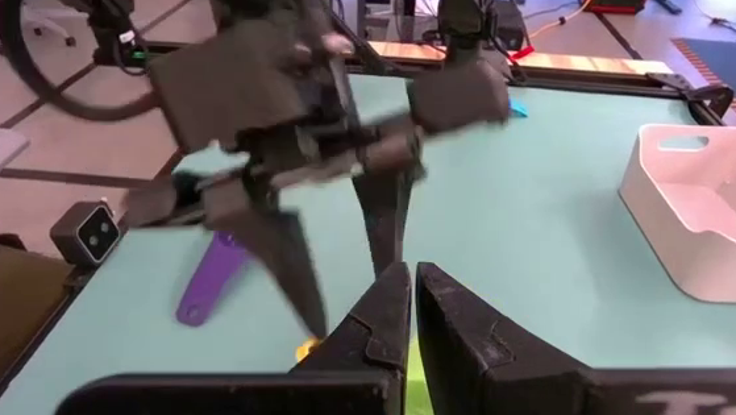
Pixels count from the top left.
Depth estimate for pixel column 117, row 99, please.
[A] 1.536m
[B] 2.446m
[B] 2.446m
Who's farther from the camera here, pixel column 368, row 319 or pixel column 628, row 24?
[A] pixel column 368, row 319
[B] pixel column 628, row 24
[B] pixel column 628, row 24
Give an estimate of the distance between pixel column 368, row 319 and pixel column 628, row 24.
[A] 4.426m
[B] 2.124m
[A] 4.426m
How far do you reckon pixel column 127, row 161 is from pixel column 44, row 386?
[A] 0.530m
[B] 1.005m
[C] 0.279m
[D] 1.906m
[D] 1.906m
